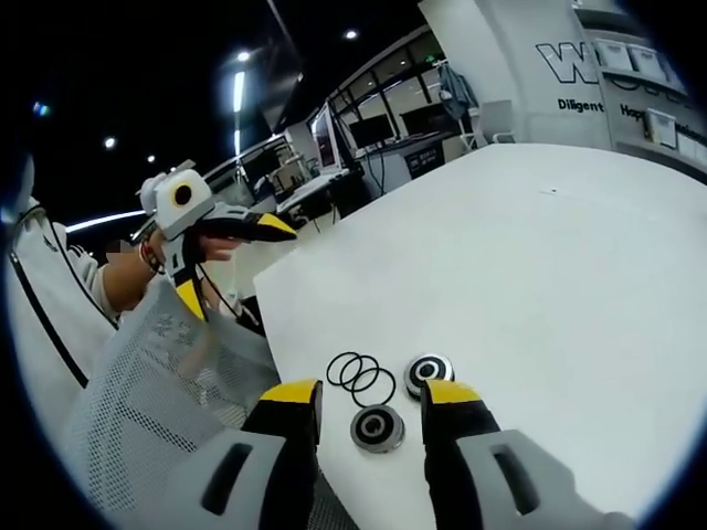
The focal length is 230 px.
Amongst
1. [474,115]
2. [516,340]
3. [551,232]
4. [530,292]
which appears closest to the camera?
[516,340]

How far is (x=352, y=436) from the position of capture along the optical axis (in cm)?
15.2

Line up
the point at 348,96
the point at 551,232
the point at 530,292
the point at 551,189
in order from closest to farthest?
the point at 530,292
the point at 551,232
the point at 551,189
the point at 348,96

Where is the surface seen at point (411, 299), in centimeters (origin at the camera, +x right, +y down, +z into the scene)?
(6.0, 3.5, 28.7)

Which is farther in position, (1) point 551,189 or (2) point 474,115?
(2) point 474,115

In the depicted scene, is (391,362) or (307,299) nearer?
(391,362)

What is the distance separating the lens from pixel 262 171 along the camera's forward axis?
3442 millimetres

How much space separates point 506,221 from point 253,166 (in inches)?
160.07

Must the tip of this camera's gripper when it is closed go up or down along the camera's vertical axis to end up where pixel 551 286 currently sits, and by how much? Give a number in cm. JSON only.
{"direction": "up", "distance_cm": 4.5}

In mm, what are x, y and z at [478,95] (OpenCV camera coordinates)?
(1150, -1754, 1625)

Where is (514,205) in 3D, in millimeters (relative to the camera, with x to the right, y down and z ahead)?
(287, -125, 367)

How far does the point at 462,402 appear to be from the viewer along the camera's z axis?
0.227 feet

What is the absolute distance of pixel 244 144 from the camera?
4211 millimetres

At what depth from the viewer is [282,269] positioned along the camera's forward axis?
53.6cm

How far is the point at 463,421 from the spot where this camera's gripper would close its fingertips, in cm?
7.4

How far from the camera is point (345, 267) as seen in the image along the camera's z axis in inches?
16.59

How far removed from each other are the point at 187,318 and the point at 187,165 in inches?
202.98

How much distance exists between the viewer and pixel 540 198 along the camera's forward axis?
350mm

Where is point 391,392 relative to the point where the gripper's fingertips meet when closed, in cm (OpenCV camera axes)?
(2.2, 4.9, 6.7)

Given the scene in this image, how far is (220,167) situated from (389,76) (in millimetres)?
4034

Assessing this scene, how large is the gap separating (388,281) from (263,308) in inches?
9.80

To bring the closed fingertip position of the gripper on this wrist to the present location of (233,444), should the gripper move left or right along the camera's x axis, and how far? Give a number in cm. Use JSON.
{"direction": "left", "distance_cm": 4.5}

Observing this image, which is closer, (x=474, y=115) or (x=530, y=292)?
(x=530, y=292)

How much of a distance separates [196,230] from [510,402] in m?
0.369

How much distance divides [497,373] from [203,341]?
0.330m

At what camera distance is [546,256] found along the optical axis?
0.238m

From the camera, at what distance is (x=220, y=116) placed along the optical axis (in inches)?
111.17
